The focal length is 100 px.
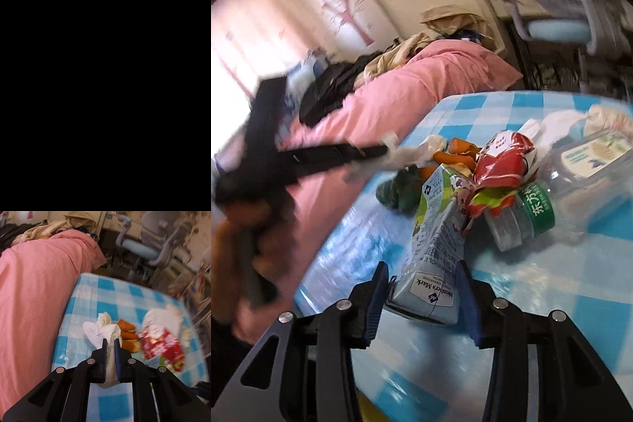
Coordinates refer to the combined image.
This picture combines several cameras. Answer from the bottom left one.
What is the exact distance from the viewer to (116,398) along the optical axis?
5.14 inches

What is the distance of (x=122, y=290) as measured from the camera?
1.033ft

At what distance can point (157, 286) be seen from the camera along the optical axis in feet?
3.71

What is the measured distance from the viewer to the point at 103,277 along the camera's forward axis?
331 millimetres

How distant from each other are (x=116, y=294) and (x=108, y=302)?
0.151 ft

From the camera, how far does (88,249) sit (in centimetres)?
43.4

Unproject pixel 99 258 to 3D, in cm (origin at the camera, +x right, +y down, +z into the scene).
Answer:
(-4.6, -38.3, 58.3)

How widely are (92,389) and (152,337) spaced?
0.16 meters

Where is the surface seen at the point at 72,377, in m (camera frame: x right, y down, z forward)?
(-0.026, 0.047, 0.064)

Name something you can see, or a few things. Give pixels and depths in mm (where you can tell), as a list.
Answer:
- pink bed (21, 292)
- blue checked table (110, 295): 284 mm
- blue office chair (142, 248): 495 mm
- crumpled white tissue (103, 331)

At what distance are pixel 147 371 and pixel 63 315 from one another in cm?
19.9

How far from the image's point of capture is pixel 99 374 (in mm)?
66

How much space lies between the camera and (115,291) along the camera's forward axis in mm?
302

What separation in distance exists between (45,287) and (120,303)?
0.20 m

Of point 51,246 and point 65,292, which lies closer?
point 65,292

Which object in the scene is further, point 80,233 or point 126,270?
point 126,270

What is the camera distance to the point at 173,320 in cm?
21.3

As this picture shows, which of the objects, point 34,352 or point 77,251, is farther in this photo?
point 77,251
